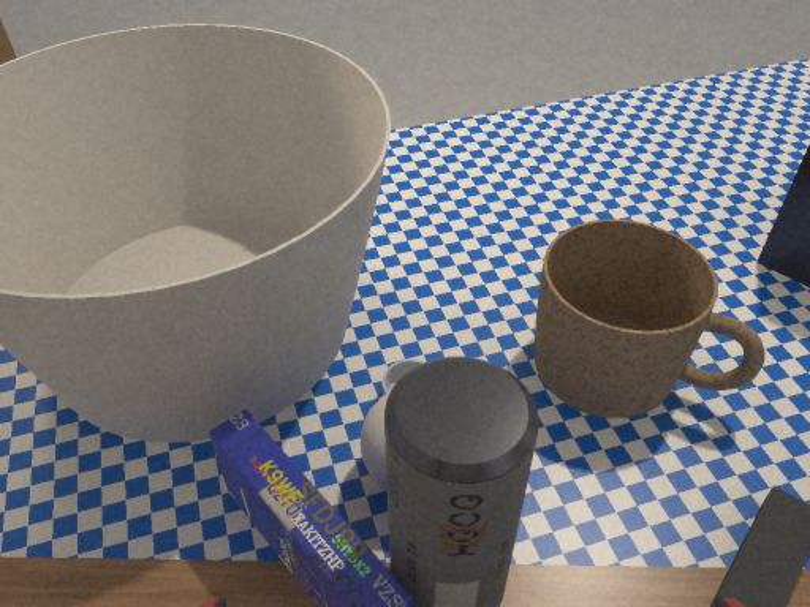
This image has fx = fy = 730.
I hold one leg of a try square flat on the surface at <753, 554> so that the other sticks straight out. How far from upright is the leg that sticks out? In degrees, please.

0

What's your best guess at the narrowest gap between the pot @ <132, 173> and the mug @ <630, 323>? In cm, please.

9.5

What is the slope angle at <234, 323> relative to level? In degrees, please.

78

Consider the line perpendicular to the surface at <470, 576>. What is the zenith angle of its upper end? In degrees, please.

90

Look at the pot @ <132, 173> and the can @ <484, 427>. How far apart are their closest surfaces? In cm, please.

7.9

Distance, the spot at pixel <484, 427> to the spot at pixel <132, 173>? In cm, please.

34.9

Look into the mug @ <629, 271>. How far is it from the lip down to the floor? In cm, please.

7.2

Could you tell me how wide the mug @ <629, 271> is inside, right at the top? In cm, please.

8.6

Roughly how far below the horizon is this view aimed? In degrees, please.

45

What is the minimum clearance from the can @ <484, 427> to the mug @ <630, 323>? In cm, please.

9.6

